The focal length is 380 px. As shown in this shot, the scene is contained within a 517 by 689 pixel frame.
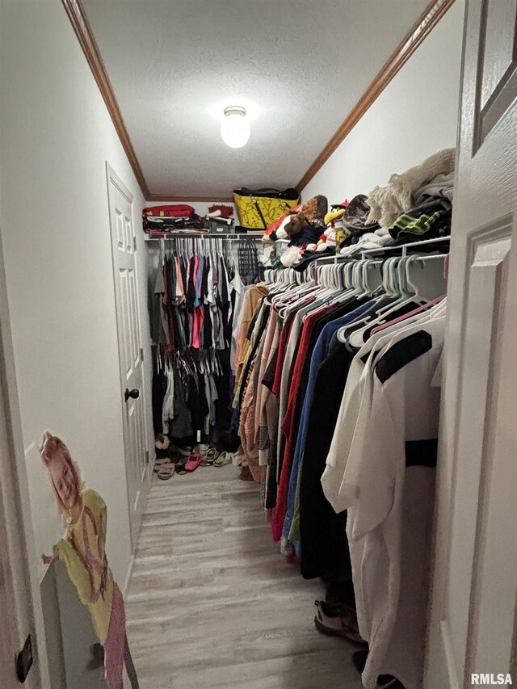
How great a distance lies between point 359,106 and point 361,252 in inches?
43.4

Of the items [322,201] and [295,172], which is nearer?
[322,201]

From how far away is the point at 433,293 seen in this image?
130cm

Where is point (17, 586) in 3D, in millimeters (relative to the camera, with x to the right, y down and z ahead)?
(-383, 384, 596)

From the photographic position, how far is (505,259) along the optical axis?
0.45 metres

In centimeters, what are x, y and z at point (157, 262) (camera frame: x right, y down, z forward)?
(-94, -76, 351)

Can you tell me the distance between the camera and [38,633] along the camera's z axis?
2.11 feet

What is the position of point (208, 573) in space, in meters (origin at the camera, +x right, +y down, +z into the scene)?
(-0.26, 1.20, 1.97)

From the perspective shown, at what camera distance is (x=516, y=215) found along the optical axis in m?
0.40

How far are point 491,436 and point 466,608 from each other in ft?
0.91

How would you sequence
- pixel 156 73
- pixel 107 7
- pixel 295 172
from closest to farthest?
pixel 107 7 < pixel 156 73 < pixel 295 172

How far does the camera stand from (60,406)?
105 centimetres

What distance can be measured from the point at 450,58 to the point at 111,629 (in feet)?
6.68

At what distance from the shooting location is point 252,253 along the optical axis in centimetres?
347

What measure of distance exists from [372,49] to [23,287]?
161 cm

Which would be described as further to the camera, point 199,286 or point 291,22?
point 199,286

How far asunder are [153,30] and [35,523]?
1637 millimetres

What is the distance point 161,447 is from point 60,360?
2.34 metres

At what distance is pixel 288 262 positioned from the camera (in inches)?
92.1

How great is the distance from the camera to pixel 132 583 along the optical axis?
192 cm

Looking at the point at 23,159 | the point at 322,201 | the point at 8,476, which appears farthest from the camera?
the point at 322,201

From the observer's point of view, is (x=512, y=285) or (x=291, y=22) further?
(x=291, y=22)

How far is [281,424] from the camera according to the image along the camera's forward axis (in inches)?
60.6
